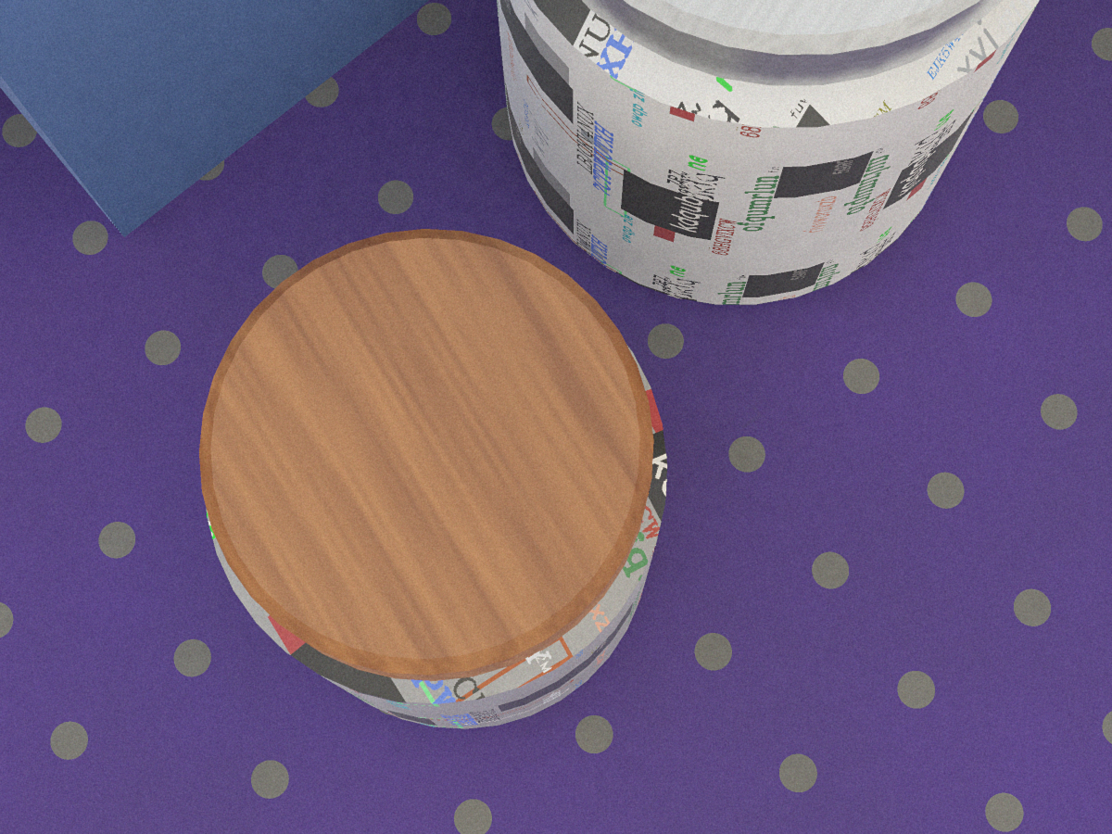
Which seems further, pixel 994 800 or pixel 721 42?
pixel 994 800

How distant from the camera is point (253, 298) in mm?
372

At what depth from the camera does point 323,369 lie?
26.7 centimetres

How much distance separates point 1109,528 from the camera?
1.183ft

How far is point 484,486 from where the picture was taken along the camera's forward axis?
264 mm

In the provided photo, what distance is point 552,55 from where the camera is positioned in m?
0.287

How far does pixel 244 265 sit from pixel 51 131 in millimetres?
61

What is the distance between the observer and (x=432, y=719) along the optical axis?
0.322 meters

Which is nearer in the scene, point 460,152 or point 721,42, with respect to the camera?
point 721,42

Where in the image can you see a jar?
(435,475)

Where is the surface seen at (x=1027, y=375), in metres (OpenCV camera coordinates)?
(0.091, -0.008, 0.367)

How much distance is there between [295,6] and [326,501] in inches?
4.71

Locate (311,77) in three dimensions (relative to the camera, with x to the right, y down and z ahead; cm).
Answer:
(-4.8, -6.7, 37.5)

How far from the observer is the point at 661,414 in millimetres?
366

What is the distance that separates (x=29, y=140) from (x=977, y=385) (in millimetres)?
193

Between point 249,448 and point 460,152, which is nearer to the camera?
point 249,448

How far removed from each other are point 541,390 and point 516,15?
0.065 m

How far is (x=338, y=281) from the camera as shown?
0.886 ft
